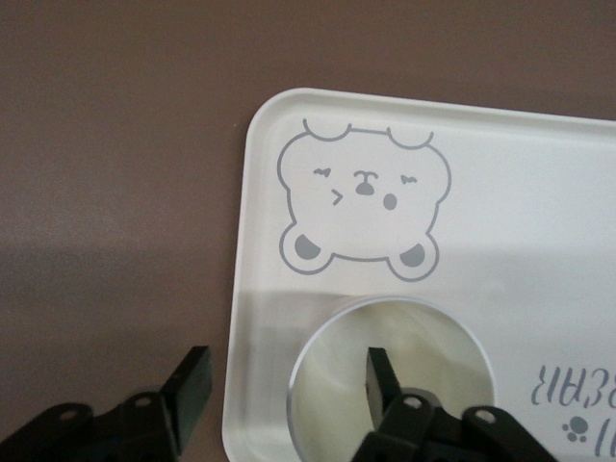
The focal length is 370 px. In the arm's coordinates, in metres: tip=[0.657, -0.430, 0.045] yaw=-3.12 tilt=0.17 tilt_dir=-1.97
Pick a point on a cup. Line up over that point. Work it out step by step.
Cup: pixel (328, 384)
Spot straight below the gripper: (287, 350)
Error right in the image ≈ 0.023 m
Error up in the image ≈ -0.017 m
Image right, in the arm's axes = (cos(yaw), sin(yaw)) = (cos(-3.12), sin(-3.12)) = (-1.000, -0.022)
Image up, in the arm's axes = (-sin(yaw), cos(yaw)) = (0.022, -1.000)
Move = error right * image right + error up * image up = 0.023 * (-1.000, -0.022) + (-0.017) * (0.022, -1.000) = (-0.023, 0.016) m
Target = tip + move = (0.657, -0.430) + (-0.023, 0.016) = (0.634, -0.414) m
Length of the move = sqrt((-0.023)^2 + 0.016^2) = 0.028 m
Lined up before the move (within 0.02 m)? 0.028 >= 0.02, so no
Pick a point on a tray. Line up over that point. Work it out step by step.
Tray: pixel (539, 192)
Spot straight below the gripper: (287, 350)
Error right in the image ≈ 0.157 m
Error up in the image ≈ 0.091 m
Image right, in the arm's axes = (cos(yaw), sin(yaw)) = (cos(-3.12), sin(-3.12)) = (-1.000, -0.022)
Image up, in the arm's axes = (-sin(yaw), cos(yaw)) = (0.022, -1.000)
Move = error right * image right + error up * image up = 0.157 * (-1.000, -0.022) + 0.091 * (0.022, -1.000) = (-0.155, -0.094) m
Target = tip + move = (0.657, -0.430) + (-0.155, -0.094) = (0.502, -0.524) m
Length of the move = sqrt((-0.155)^2 + (-0.094)^2) = 0.181 m
Lined up before the move (within 0.02 m)? 0.181 >= 0.02, so no
